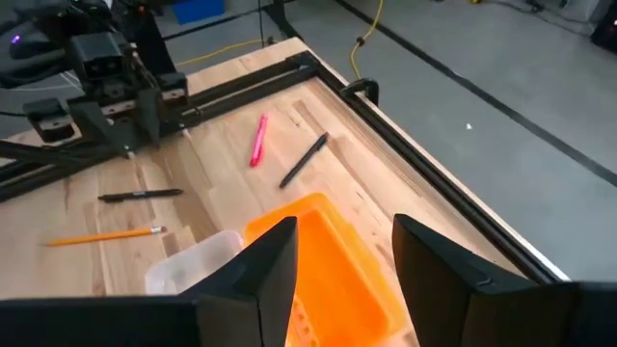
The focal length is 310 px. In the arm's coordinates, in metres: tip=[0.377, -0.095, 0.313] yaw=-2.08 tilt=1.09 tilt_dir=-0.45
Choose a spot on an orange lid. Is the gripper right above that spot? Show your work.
Orange lid: at (336, 255)
Going straight down, the gripper lands: below the image
Error right in the image ≈ -0.015 m
Error up in the image ≈ 0.143 m
Image right, in the arm's axes = (cos(yaw), sin(yaw)) = (cos(-2.08), sin(-2.08)) = (-0.487, -0.873)
Image up, in the arm's axes = (-sin(yaw), cos(yaw)) = (0.873, -0.487)
Move = error right × image right + error up × image up = -0.015 × (-0.487, -0.873) + 0.143 × (0.873, -0.487) = (0.132, -0.057) m
Goal = tip + move = (0.377, -0.095) + (0.132, -0.057) = (0.509, -0.152) m
Distance to move = √(0.132² + (-0.057)²) = 0.144 m
Lined up (within 0.02 m)? 0.144 ≥ 0.02, so no
